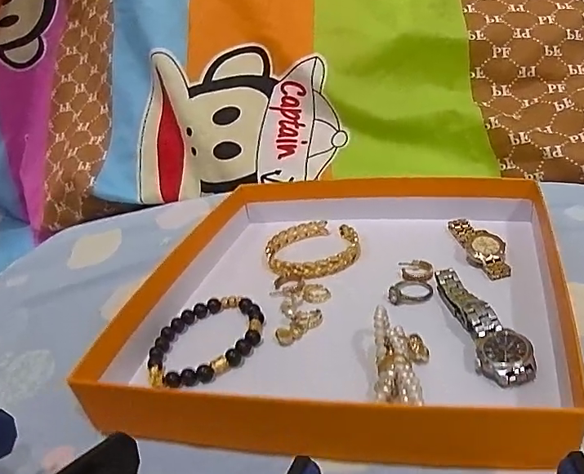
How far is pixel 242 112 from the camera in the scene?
48.8 centimetres

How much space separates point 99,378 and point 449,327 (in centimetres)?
16.7

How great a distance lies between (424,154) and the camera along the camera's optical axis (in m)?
0.447

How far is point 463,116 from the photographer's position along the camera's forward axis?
42.7cm

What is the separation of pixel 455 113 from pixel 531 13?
14.3cm

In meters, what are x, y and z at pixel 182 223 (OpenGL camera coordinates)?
(-0.089, 0.013, -0.406)

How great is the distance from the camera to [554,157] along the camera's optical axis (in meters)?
0.378

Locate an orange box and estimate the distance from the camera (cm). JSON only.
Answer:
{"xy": [338, 431], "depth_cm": 16.5}

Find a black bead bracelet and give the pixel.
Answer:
(207, 341)

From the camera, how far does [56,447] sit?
0.698 ft

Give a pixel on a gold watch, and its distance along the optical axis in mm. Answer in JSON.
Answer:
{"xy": [481, 247], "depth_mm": 278}

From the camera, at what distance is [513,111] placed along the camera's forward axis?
42.8 cm

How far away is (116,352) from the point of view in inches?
9.13

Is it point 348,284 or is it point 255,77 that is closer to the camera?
point 348,284

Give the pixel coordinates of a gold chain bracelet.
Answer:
(314, 251)

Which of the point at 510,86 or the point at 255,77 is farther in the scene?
the point at 255,77

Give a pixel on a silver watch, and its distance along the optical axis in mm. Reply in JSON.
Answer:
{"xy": [485, 325], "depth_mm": 212}

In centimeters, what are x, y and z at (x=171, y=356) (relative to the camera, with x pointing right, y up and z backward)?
(-6.5, -5.8, -25.5)

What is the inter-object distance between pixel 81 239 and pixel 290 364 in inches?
11.44

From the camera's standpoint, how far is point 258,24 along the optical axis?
1.619 ft

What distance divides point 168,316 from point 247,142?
244 millimetres

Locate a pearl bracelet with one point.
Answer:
(395, 365)

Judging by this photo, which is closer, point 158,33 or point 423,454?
point 423,454
